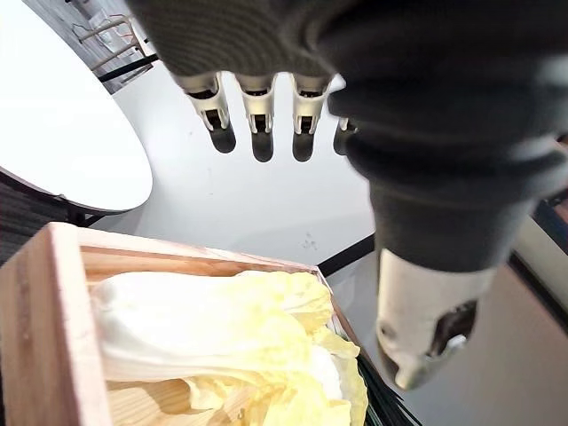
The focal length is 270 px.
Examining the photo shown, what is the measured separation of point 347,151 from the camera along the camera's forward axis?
0.07 m

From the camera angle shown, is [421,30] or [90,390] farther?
[90,390]

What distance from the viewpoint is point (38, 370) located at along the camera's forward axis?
12.7cm

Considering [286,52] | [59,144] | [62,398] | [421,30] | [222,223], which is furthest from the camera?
[222,223]

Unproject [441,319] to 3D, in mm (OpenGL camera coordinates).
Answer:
(41, -27, -75)

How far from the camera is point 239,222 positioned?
0.78m

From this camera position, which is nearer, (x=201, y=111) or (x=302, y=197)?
(x=201, y=111)

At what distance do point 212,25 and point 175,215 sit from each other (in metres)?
0.87

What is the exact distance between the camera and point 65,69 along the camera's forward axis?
2.513 feet

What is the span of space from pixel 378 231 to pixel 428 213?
0.052 feet

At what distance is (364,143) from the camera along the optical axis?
65mm

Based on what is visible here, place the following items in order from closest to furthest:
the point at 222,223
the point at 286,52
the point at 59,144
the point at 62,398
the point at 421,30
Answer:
1. the point at 421,30
2. the point at 286,52
3. the point at 62,398
4. the point at 59,144
5. the point at 222,223

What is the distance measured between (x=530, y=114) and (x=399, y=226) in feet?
0.10

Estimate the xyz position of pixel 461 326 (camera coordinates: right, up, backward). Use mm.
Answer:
(47, -29, -76)

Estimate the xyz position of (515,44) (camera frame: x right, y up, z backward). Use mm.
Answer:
(33, 26, -40)

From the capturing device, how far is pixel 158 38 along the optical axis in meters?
0.08

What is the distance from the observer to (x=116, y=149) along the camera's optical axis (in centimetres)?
81.0

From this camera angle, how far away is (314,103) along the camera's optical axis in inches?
5.66

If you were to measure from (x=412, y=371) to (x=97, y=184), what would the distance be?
77.2 centimetres

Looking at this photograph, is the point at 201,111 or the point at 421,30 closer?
the point at 421,30

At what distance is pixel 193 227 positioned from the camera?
82.1 centimetres

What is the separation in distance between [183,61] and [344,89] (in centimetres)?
5.5
